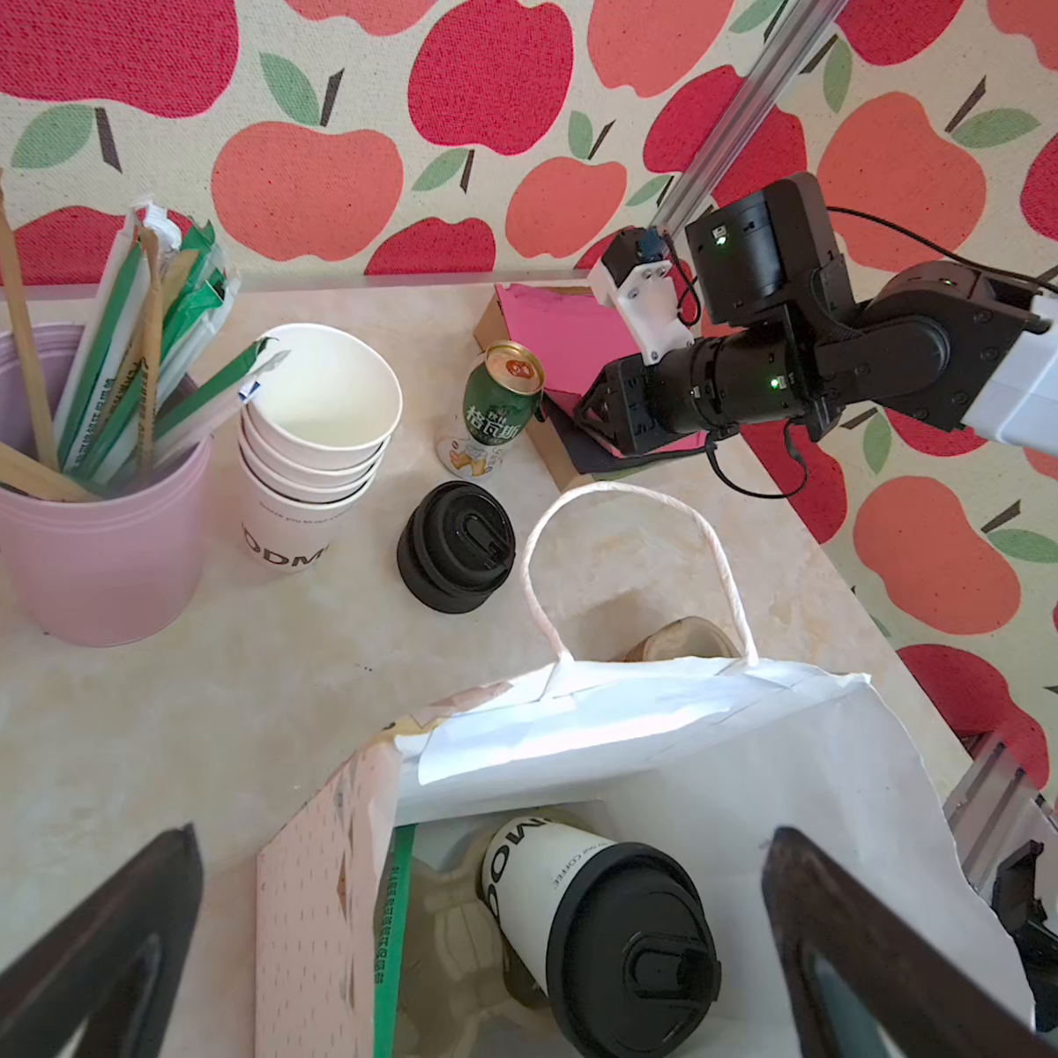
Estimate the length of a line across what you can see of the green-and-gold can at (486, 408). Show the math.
Physical size ≈ 5.4 cm
Edge pixels: (463, 397), (523, 427)
Size in pixels = √((523 − 463)² + (427 − 397)²) = 67 px
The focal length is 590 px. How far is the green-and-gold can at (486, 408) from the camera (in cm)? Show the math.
Depth = focal length × physical size ÷ size in pixels = 590 × 5.4 ÷ 67 = 47.6 cm
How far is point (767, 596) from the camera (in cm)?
65.2
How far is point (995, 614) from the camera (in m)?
0.665
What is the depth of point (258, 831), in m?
0.358
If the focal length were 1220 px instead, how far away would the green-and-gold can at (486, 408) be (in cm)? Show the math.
Depth = focal length × physical size ÷ size in pixels = 1220 × 5.4 ÷ 67 = 98.3 cm
